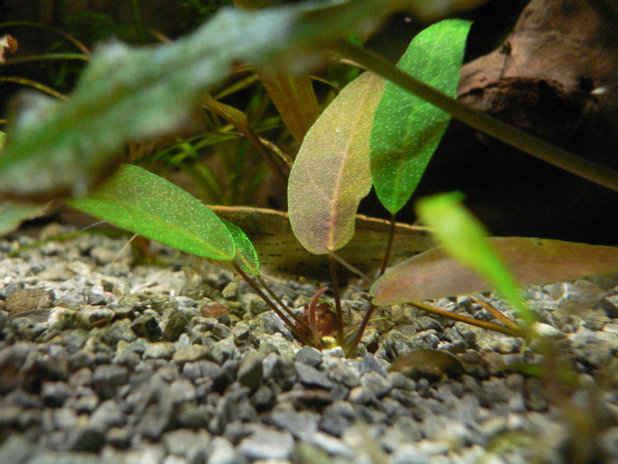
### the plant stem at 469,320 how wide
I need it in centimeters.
Something like 0.1 cm.

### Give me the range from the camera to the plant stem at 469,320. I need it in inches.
I'd say 3.7 in.

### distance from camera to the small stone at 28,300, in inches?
I'd estimate 3.9 in.

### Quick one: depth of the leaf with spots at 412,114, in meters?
Close to 0.090 m.

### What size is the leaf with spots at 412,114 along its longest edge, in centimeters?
Around 3.3 cm, longest side.

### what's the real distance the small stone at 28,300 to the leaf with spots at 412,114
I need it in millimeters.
About 77 mm apart.

